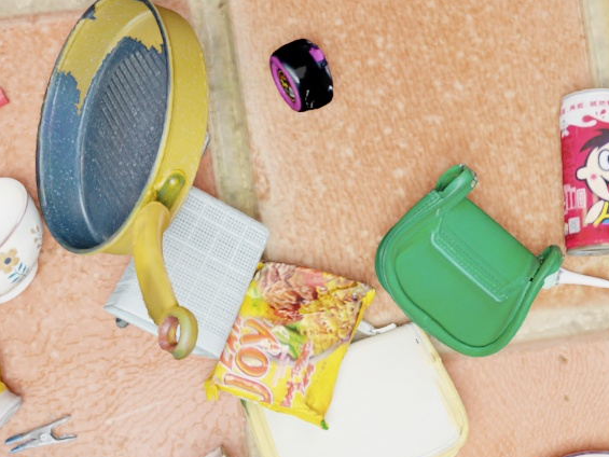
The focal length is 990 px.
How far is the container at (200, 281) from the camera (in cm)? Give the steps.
Edges: (211, 196), (153, 334)
Actual span parallel to the image plane: about 11.9 cm
Span in pixels = sqrt((211 - 153)^2 + (334 - 196)^2) = 150 px
Depth = focal length * actual span / span in pixels = 990 * 11.9 / 150 = 78.5 cm
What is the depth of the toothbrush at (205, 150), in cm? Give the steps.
Edges: (211, 138), (116, 326)
Actual span parallel to the image plane: about 17.6 cm
Span in pixels = sqrt((211 - 116)^2 + (326 - 138)^2) = 211 px
Depth = focal length * actual span / span in pixels = 990 * 17.6 / 211 = 82.6 cm
